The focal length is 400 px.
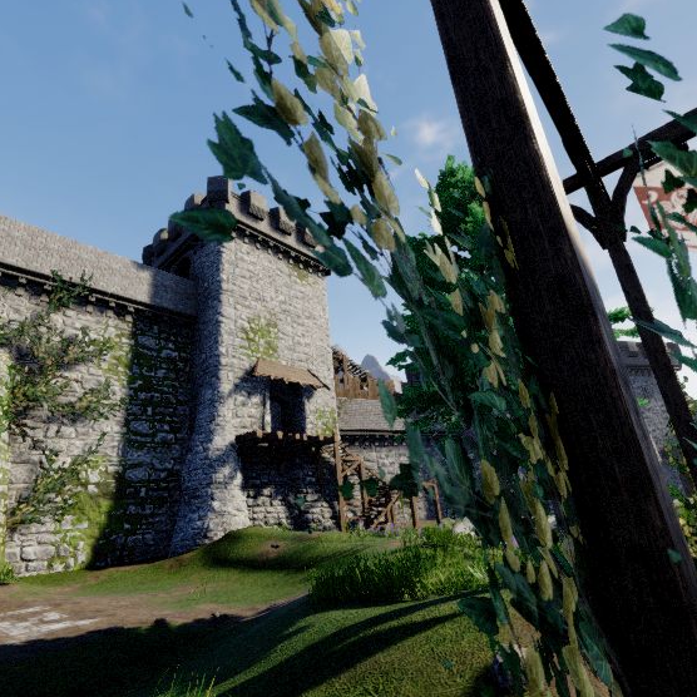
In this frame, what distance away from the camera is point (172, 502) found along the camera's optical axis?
21.4 metres

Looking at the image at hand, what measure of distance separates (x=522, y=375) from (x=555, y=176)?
950 mm

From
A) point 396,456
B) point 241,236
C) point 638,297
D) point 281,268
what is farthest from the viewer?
point 396,456

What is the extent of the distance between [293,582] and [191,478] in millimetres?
10194

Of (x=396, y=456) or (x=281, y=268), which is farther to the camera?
(x=396, y=456)

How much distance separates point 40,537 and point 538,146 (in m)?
22.7

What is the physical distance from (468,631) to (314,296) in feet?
94.6

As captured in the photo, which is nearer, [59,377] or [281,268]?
[59,377]

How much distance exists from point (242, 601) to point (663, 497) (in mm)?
12822

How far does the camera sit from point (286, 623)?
5.68 meters

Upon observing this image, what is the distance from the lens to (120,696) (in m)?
5.55

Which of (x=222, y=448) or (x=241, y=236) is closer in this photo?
(x=222, y=448)

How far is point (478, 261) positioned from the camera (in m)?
9.92

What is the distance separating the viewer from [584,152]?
267 inches

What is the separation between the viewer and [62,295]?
20218 millimetres

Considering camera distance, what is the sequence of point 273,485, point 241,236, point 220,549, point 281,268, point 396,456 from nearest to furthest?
point 220,549 < point 273,485 < point 241,236 < point 281,268 < point 396,456

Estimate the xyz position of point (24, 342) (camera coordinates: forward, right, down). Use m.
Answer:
(18.66, -15.43, -0.25)

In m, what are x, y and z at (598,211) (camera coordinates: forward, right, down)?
(7.03, 4.27, -2.34)

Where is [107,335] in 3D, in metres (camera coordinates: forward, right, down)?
(21.61, -13.23, -0.70)

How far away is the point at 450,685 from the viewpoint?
9.11 ft

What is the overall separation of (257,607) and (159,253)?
92.0 ft

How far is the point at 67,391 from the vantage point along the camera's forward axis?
762 inches

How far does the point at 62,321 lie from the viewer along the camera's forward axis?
20.2 m
